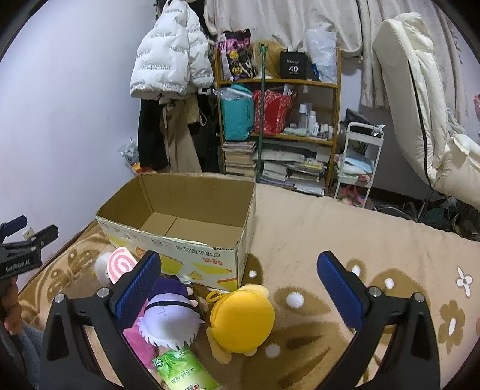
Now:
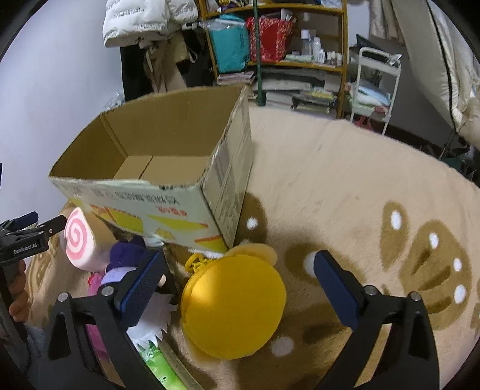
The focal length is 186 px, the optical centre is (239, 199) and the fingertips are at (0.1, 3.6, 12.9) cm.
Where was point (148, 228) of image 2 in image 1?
[184, 271]
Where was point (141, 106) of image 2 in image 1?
[176, 180]
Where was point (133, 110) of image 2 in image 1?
[169, 181]
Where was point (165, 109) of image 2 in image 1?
[195, 187]
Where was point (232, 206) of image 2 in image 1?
[243, 262]
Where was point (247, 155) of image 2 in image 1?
[252, 227]
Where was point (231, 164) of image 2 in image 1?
[246, 235]
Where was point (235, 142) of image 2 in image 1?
[249, 222]
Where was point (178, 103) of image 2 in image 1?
[206, 184]
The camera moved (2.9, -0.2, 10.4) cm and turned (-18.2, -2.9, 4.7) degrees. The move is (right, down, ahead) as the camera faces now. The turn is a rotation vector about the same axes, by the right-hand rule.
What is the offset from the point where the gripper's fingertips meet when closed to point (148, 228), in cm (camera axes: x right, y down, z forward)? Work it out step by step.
Same point in image 1: (184, 271)
Lens distortion: small
Corrected for the turn = (184, 271) rotated by (18.2, 2.9, -4.7) degrees = (201, 212)
Disparity in x = 201 - 148 = 53 px
Pixels from centre = 201 - 239 = -38 px
Depth = (focal length × move right - pixels from centre × move ahead) / disparity = (186 × 2.9 - (-38) × 10.4) / 53 = (539.4 - (-395.2)) / 53 = 934.6 / 53 = 17.6 cm
Right of the camera ≈ -9.5 cm
Down from the camera ≈ 3.0 cm
Offset = (right, down, depth) - fingertips = (-9.5, 3.0, 17.6) - (0.1, 3.6, 12.9) = (-9.6, -0.6, 4.7) cm
Between the fingers? no
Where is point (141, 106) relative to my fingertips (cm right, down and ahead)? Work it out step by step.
Same point in image 1: (176, 180)
Lens distortion: too large to triangulate
Depth by eye ≈ 20.8 cm
Right of the camera ≈ -13.5 cm
Down from the camera ≈ -12.8 cm
Offset = (right, down, depth) - fingertips = (-13.5, -12.8, 20.8) - (0.1, 3.6, 12.9) = (-13.6, -16.4, 7.9) cm
Between the fingers? no
